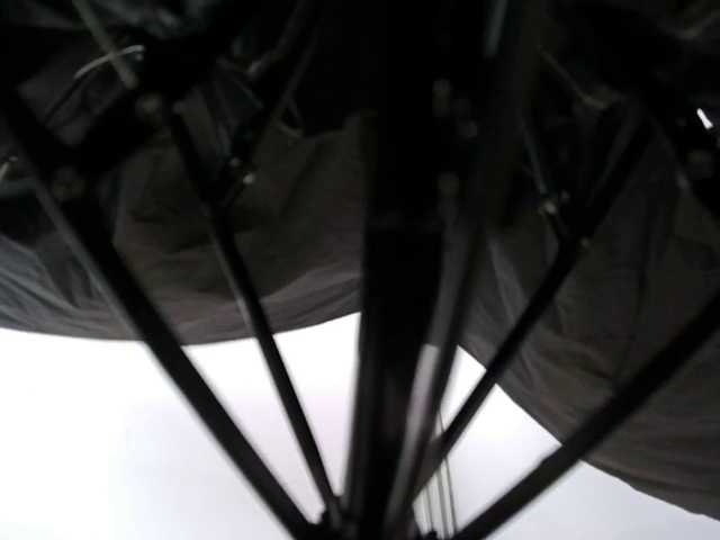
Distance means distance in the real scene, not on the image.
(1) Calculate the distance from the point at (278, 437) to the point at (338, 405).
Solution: Roughly 0.096 m.
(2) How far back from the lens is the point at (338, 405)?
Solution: Roughly 0.784 m.
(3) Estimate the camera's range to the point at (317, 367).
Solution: Roughly 0.766 m.
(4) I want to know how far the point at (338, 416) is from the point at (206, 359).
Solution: Roughly 0.210 m.
